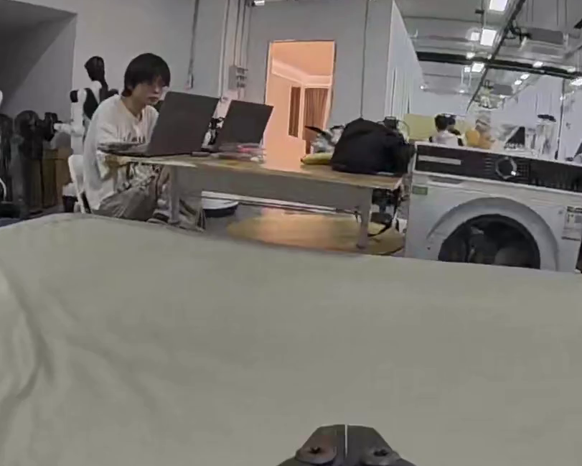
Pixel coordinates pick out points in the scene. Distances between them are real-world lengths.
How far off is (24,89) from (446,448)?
5977 millimetres

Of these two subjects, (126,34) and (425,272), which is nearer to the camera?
(425,272)

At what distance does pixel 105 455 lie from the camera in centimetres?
29.8

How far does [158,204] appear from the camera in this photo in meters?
1.656

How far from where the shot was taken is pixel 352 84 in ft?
19.328

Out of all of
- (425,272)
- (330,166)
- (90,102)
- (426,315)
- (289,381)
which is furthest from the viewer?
(90,102)

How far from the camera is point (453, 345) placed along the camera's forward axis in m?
0.516

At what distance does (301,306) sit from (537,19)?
338.48 inches

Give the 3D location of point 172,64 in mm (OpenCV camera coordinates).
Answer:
(-1829, -2528, 5726)

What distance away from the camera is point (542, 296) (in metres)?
0.705

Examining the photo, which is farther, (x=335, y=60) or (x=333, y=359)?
(x=335, y=60)

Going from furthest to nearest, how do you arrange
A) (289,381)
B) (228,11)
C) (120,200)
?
(228,11) → (120,200) → (289,381)

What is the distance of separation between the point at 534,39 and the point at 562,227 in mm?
7529

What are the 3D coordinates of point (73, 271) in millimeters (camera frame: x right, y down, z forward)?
(-422, 69, 722)

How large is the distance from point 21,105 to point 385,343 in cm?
583.0

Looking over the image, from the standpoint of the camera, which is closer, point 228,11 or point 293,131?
point 228,11

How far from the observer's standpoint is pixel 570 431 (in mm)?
316

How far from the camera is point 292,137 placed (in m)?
6.862

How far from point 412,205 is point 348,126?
0.326 metres

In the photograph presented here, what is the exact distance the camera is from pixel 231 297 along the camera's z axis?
666 mm

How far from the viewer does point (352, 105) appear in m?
5.967

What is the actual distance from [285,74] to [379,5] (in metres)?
1.930

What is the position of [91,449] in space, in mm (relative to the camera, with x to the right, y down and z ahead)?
(-182, 186, 303)
